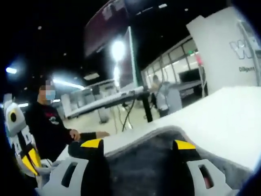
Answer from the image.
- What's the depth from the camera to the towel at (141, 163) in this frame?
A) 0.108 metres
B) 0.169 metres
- A) 0.108 metres
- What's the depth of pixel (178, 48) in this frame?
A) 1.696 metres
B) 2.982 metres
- B) 2.982 metres
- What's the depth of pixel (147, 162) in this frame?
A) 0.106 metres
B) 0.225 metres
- A) 0.106 metres
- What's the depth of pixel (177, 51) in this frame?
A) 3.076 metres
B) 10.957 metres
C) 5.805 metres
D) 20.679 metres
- A) 3.076 metres
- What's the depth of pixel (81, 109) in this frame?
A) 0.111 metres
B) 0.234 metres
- B) 0.234 metres
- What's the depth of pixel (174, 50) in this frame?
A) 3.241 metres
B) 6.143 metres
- A) 3.241 metres
